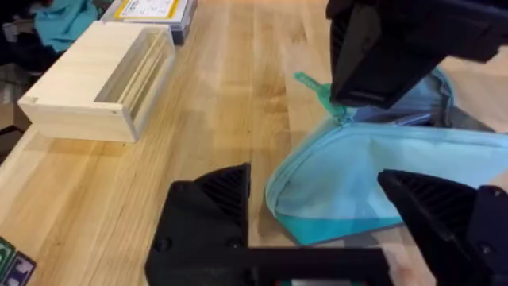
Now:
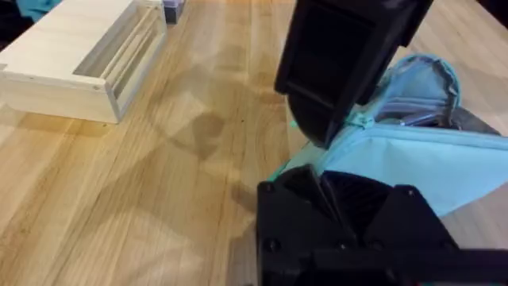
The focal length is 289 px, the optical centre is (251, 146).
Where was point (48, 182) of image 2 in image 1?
[78, 199]
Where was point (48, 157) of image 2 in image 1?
[76, 177]
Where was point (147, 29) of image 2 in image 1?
[157, 54]
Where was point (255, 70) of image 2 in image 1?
[258, 82]
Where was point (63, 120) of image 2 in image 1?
[87, 143]
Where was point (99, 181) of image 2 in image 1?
[122, 196]
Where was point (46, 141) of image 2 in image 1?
[74, 163]
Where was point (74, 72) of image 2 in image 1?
[95, 100]
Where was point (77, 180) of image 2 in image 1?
[102, 196]
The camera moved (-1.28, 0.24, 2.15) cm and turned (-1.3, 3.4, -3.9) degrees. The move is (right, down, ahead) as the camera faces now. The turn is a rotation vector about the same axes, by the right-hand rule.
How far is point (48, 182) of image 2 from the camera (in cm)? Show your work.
Match in image 1: (78, 199)
Lens distortion: small
With the camera's turn undone = (78, 199) rotated by (1.3, -3.4, 3.9) degrees = (51, 181)
Disparity in x = 51 - 48 = 3 px, too small to triangulate
Depth ≈ 25.4 cm
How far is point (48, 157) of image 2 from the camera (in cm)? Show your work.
Match in image 1: (76, 177)
Lens distortion: small
With the camera's turn undone = (76, 177) rotated by (1.3, -3.4, 3.9) degrees = (50, 158)
Disparity in x = 50 - 48 = 2 px, too small to triangulate
Depth ≈ 27.0 cm
